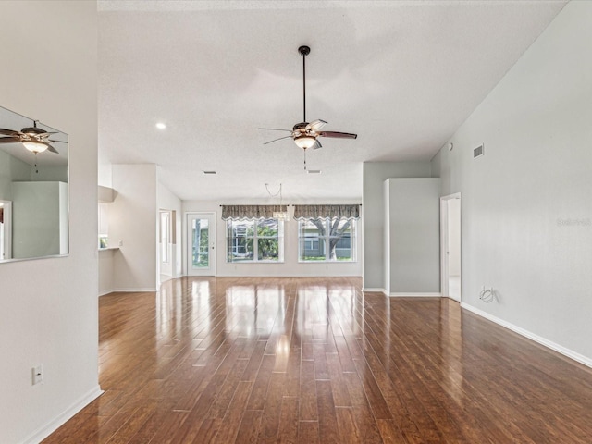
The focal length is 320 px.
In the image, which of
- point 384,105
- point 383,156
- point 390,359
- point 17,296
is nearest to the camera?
point 17,296

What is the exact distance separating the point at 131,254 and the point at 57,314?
510 centimetres

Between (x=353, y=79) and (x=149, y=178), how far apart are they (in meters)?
4.83

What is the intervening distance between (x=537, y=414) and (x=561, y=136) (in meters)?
2.83

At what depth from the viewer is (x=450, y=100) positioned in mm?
4777

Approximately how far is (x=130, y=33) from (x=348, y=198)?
6.85 metres

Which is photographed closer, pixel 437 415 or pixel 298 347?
pixel 437 415

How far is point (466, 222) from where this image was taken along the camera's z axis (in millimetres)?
5406

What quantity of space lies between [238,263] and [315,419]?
744 cm

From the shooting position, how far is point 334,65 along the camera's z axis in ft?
12.8

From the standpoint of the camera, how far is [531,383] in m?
2.66

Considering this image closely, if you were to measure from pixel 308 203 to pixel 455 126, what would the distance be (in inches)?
181

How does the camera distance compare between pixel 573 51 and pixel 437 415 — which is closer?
pixel 437 415

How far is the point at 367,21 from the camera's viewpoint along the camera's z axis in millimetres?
3348

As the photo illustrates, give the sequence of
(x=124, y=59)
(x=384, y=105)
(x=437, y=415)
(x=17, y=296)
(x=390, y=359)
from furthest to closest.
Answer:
(x=384, y=105) > (x=124, y=59) > (x=390, y=359) > (x=437, y=415) > (x=17, y=296)

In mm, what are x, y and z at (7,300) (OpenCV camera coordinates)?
(-1613, 438, 1768)

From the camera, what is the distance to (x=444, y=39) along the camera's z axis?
363 cm

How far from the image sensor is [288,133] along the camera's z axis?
216 inches

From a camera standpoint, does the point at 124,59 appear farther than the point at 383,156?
No

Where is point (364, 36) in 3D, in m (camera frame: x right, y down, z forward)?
(0.77, -2.06, 3.51)

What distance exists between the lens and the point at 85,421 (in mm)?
2152

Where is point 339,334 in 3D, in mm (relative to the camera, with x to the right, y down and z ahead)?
(538, 1406, 3949)

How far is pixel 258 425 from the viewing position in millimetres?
2086
